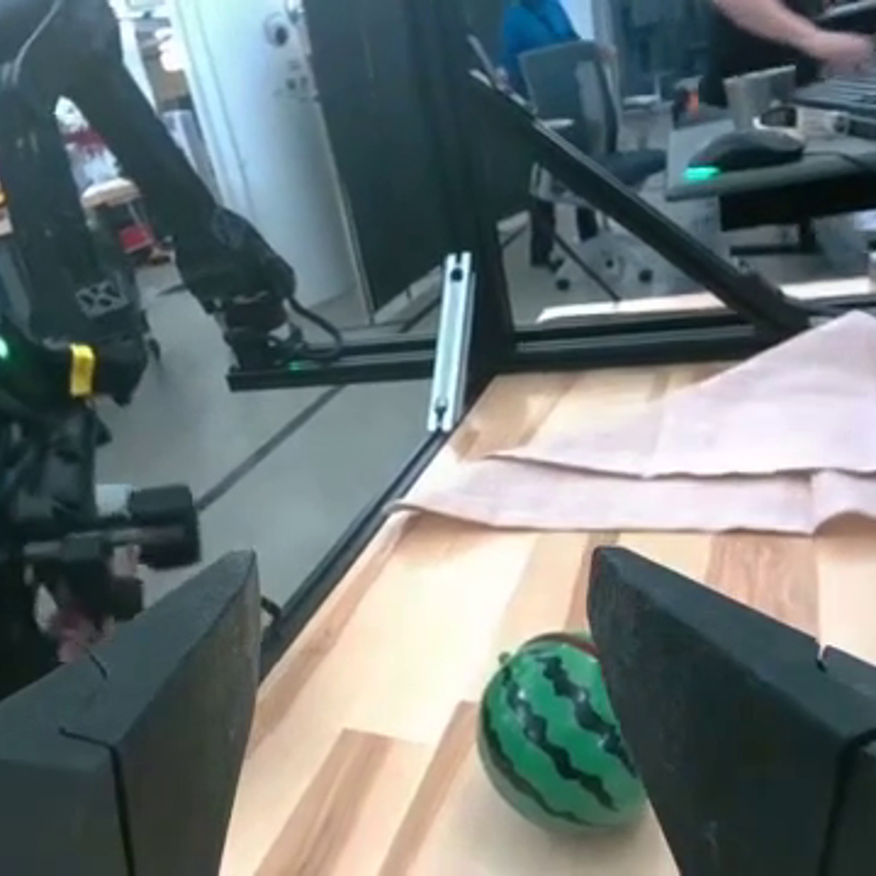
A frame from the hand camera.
**Sideways bump of the green striped ball with the gripper: leading edge is right or left, camera view?**
right

**In an upside-down mirrored copy of this picture, flipped only top to bottom, which half holds the part of the pale cloth at x=865, y=424: right or left?**
right

